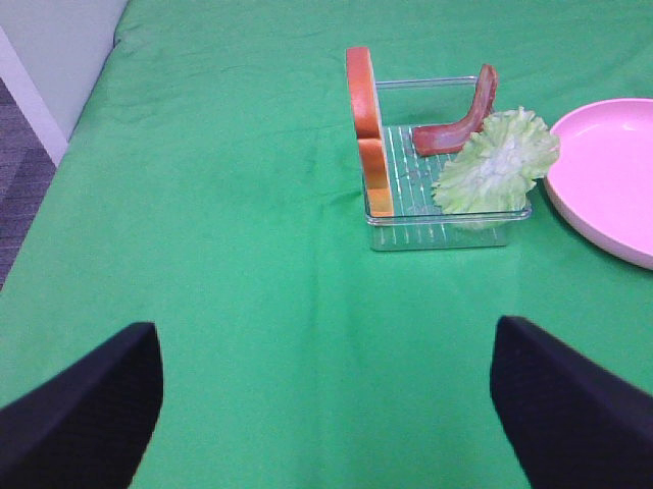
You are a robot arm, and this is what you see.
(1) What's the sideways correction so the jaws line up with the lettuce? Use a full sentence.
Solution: Laterally, the lettuce lies away from the gripper tips by 15.4 cm to the right.
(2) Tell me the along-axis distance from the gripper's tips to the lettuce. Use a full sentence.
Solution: Projected onto the approach axis, the distance from the fingertips to the lettuce comes to 33.0 cm.
